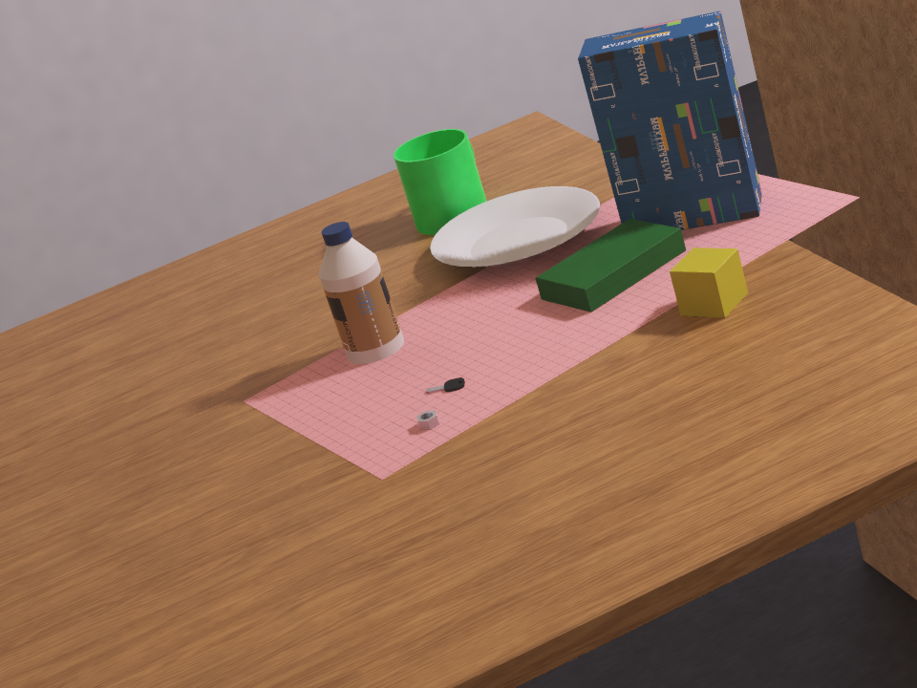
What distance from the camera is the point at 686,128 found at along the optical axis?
1990 mm

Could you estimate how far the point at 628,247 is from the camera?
1.979 metres

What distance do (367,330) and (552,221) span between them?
319 millimetres

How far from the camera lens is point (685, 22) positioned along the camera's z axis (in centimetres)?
198.0

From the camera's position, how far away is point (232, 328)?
215.9 centimetres

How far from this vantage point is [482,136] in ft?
8.202

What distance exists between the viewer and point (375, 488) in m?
1.729

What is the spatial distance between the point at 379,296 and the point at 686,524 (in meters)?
0.536

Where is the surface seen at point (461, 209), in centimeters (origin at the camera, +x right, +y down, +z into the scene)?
(0.4, -16.0, 222.2)

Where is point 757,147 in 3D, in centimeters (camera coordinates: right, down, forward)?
(74.6, -49.1, 465.8)

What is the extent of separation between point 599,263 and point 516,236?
0.208 metres

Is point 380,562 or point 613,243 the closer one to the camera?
point 380,562

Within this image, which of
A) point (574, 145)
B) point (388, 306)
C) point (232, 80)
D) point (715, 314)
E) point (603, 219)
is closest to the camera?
point (715, 314)

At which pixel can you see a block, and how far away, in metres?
(709, 282), 1.824 metres

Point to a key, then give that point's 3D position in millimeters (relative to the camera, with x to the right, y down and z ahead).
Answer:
[448, 386], at (-10, 43, 1865)

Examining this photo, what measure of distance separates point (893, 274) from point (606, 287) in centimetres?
72.1

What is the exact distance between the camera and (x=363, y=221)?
7.692 ft

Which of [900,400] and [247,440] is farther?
[247,440]

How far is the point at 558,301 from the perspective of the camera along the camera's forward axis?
1.967 m
